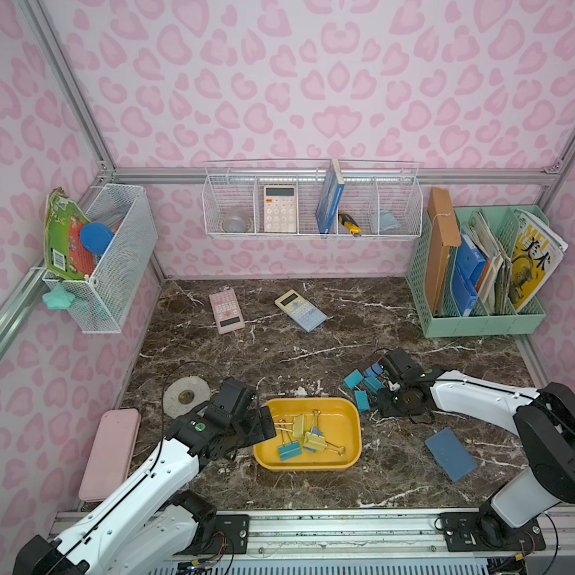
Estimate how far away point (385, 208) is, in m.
1.04
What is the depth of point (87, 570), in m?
0.40
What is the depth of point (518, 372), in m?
0.99
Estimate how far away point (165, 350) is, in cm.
105.5
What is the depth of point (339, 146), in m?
0.94
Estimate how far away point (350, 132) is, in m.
0.91
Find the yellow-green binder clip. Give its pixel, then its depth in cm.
(298, 426), 88.4 cm
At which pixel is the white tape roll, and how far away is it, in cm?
(182, 395), 95.4 cm
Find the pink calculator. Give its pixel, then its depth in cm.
(225, 309), 113.1 cm
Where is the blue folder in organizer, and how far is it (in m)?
(468, 264), 0.989 m
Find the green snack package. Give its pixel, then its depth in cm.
(66, 256), 71.1 cm
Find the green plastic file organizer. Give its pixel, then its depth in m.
(472, 271), 0.977 m
